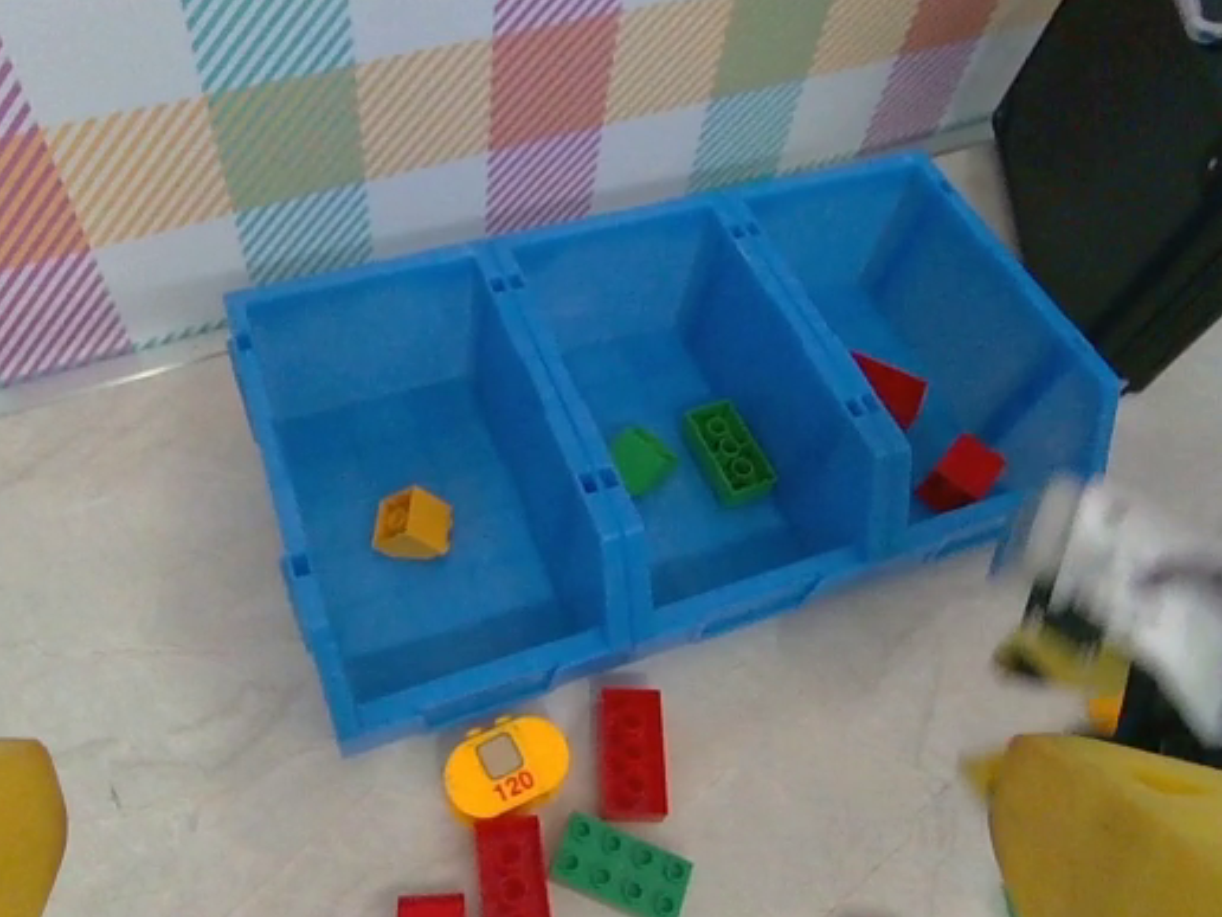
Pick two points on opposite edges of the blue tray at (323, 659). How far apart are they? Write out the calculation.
Real size ≈ 25.0 cm
Opposite edges: (635, 210), (737, 626)
Apparent size = sqrt((737 - 635)^2 + (626 - 210)^2) = 428 px
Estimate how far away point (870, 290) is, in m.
0.684
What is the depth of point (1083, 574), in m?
0.291
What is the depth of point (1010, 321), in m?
0.570
